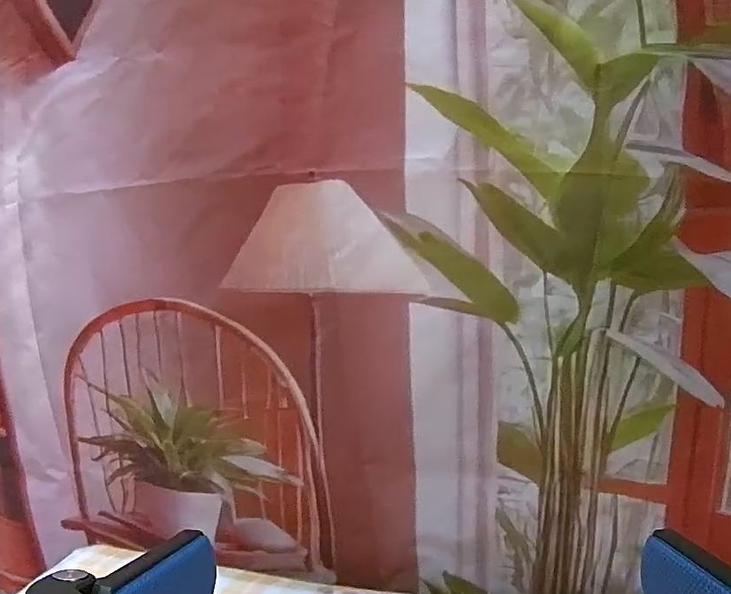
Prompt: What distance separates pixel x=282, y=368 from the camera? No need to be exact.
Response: 764 millimetres

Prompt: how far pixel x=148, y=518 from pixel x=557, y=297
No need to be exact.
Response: 645 millimetres

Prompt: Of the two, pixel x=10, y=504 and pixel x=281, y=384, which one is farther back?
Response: Pixel x=10, y=504

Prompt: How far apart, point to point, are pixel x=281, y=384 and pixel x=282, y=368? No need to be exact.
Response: 20 millimetres

